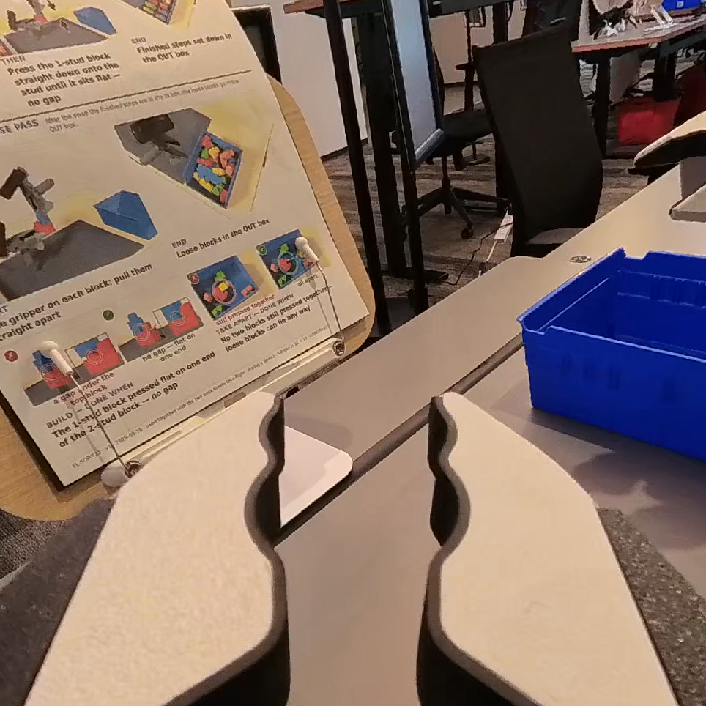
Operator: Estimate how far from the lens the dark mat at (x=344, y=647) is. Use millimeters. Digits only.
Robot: 387
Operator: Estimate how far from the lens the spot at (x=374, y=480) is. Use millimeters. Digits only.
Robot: 544
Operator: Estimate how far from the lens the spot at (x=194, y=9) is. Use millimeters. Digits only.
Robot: 482
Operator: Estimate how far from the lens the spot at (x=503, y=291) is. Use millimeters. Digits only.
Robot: 888
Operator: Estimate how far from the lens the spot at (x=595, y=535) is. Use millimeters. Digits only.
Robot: 85
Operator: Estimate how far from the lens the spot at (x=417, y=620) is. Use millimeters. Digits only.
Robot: 396
